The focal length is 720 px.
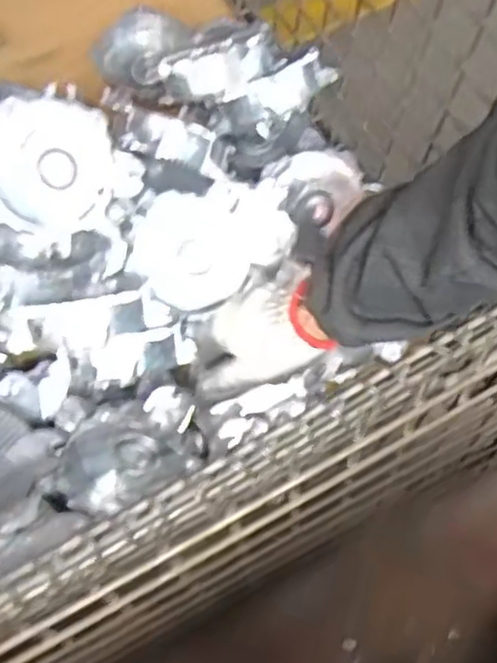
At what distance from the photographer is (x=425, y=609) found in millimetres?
915

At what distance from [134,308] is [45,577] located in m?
0.324

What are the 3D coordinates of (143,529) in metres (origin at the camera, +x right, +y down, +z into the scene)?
(-0.064, 0.120, 0.430)

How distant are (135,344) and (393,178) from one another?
1.162 feet

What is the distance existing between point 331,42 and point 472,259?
519mm

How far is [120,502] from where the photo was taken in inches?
28.30

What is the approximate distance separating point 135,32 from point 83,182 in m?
0.358

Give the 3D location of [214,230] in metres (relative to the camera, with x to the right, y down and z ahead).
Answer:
(-0.039, -0.115, 0.834)

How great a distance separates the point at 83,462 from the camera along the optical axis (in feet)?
2.335

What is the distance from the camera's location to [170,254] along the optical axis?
82.5 centimetres

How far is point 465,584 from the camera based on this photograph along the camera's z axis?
917mm

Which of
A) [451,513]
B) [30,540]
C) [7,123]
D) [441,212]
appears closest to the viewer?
[441,212]

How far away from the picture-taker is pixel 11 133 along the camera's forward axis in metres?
0.731

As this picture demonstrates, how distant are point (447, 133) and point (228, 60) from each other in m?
0.255

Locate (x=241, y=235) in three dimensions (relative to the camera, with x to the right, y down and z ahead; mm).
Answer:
(-8, -111, 847)

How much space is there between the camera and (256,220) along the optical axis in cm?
84.5

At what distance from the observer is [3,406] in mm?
710

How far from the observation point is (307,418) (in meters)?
0.464

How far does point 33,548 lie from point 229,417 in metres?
0.218

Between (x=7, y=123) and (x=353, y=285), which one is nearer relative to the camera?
(x=353, y=285)

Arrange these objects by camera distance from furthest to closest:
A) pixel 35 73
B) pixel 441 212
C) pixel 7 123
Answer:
1. pixel 35 73
2. pixel 7 123
3. pixel 441 212

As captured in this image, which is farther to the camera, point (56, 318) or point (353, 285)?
point (56, 318)

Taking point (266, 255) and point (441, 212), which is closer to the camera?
point (441, 212)
